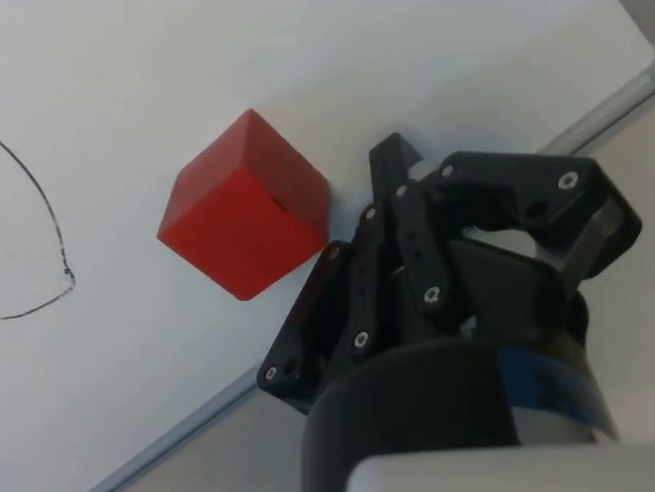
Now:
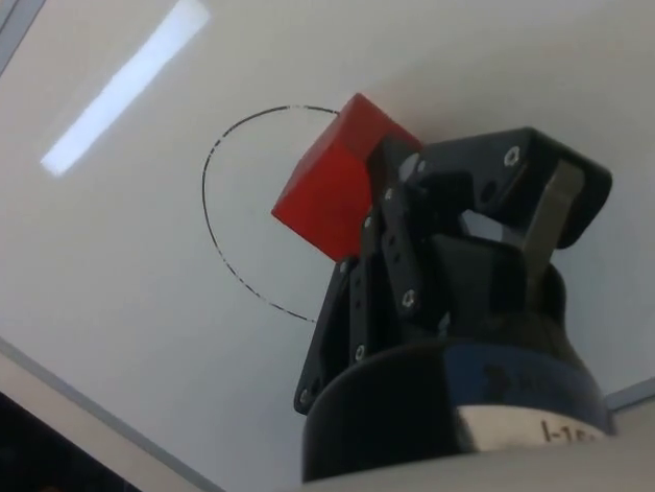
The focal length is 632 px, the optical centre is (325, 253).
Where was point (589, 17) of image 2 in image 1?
out of view
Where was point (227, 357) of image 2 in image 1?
out of view
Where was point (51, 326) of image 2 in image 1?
out of view
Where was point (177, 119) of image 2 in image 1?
out of view
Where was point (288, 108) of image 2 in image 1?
out of view
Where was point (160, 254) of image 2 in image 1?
out of view
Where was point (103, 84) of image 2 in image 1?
out of view
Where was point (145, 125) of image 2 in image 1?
out of view
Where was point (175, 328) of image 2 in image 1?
out of view
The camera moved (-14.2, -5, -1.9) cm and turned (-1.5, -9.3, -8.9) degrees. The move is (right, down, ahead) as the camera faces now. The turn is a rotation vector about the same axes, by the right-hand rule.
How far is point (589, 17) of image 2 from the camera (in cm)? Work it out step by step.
Same point in image 1: out of view, so can't triangulate
Depth by eye ≈ 24.7 cm
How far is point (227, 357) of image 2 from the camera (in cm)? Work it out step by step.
Same point in image 1: out of view, so can't triangulate
Depth by eye ≈ 42.8 cm
